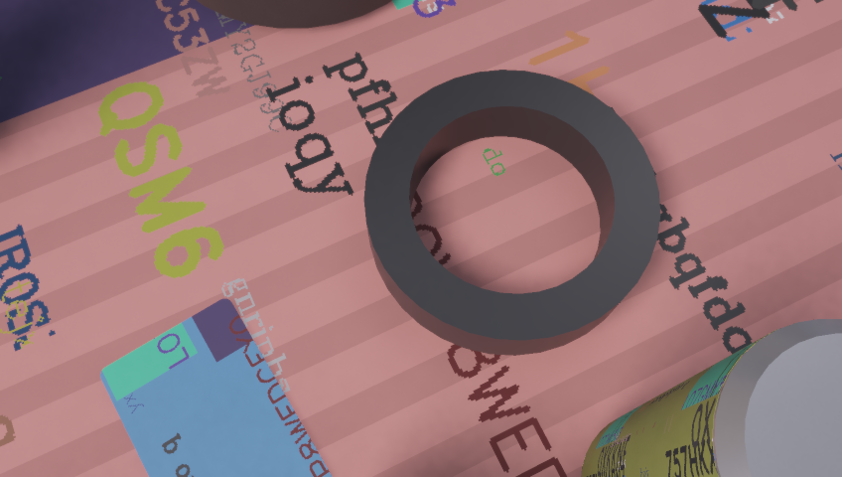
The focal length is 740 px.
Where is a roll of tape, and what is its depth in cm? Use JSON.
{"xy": [547, 125], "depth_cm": 29.5}
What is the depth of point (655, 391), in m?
0.27
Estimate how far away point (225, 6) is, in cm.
32.1
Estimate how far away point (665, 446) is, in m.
0.17
